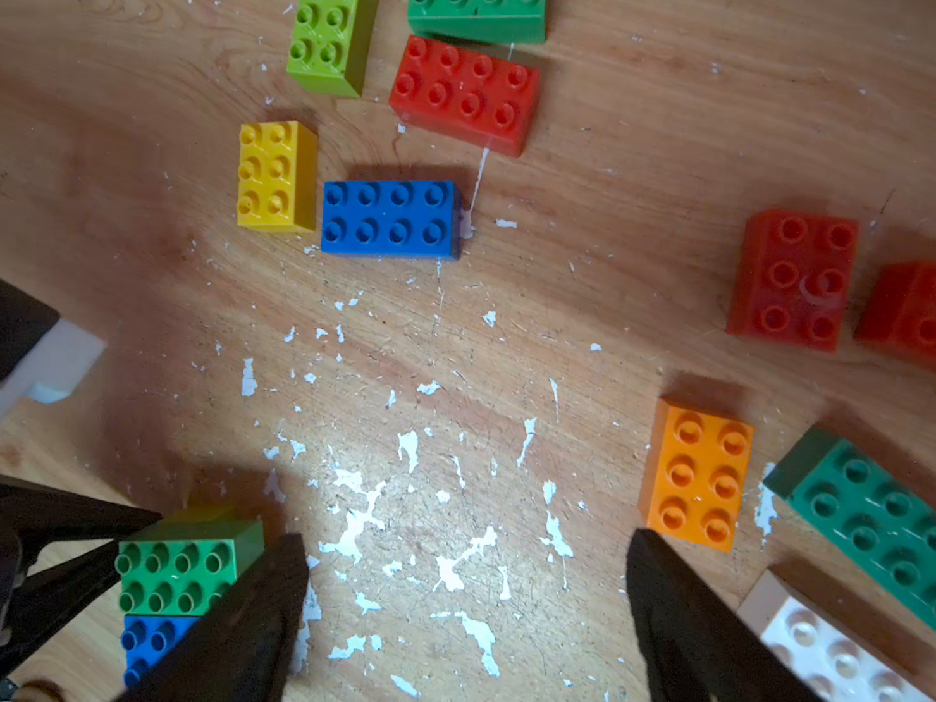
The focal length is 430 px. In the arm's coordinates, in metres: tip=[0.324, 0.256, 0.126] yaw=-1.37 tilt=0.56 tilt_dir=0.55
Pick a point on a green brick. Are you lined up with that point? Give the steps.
Green brick: pixel (926, 563)
Where the gripper would land: (520, 442)
Gap right in the picture: about 0.145 m
Gap up in the picture: about -0.028 m
Picture right, in the arm's axes = (cos(yaw), sin(yaw)) = (cos(-1.37), sin(-1.37)) = (0.199, -0.980)
Picture up, in the arm's axes = (-sin(yaw), cos(yaw)) = (0.980, 0.199)
Move = gap right * picture right + gap up * picture up = 0.145 * (0.199, -0.980) + (-0.028) * (0.980, 0.199) = (0.001, -0.148) m
Goal = tip + move = (0.324, 0.256) + (0.001, -0.148) = (0.325, 0.108) m
Length of the move = sqrt(0.001^2 + (-0.148)^2) = 0.148 m
Lined up (within 0.02 m)? 0.148 >= 0.02, so no
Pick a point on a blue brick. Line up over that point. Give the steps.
Blue brick: pixel (394, 218)
Where the gripper would land: (520, 442)
Gap right in the picture: about -0.057 m
Gap up in the picture: about 0.098 m
Picture right, in the arm's axes = (cos(yaw), sin(yaw)) = (cos(-1.37), sin(-1.37)) = (0.199, -0.980)
Picture up, in the arm's axes = (-sin(yaw), cos(yaw)) = (0.980, 0.199)
Move = gap right * picture right + gap up * picture up = -0.057 * (0.199, -0.980) + 0.098 * (0.980, 0.199) = (0.085, 0.075) m
Goal = tip + move = (0.324, 0.256) + (0.085, 0.075) = (0.409, 0.331) m
Length of the move = sqrt(0.085^2 + 0.075^2) = 0.113 m
Lined up already (within 0.02 m)? 0.113 >= 0.02, so no
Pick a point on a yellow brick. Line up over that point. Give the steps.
Yellow brick: pixel (276, 189)
Where the gripper would land: (520, 442)
Gap right in the picture: about -0.119 m
Gap up in the picture: about 0.115 m
Picture right, in the arm's axes = (cos(yaw), sin(yaw)) = (cos(-1.37), sin(-1.37)) = (0.199, -0.980)
Picture up, in the arm's axes = (-sin(yaw), cos(yaw)) = (0.980, 0.199)
Move = gap right * picture right + gap up * picture up = -0.119 * (0.199, -0.980) + 0.115 * (0.980, 0.199) = (0.089, 0.140) m
Goal = tip + move = (0.324, 0.256) + (0.089, 0.140) = (0.413, 0.396) m
Length of the move = sqrt(0.089^2 + 0.140^2) = 0.166 m
Lined up already (within 0.02 m)? 0.166 >= 0.02, so no
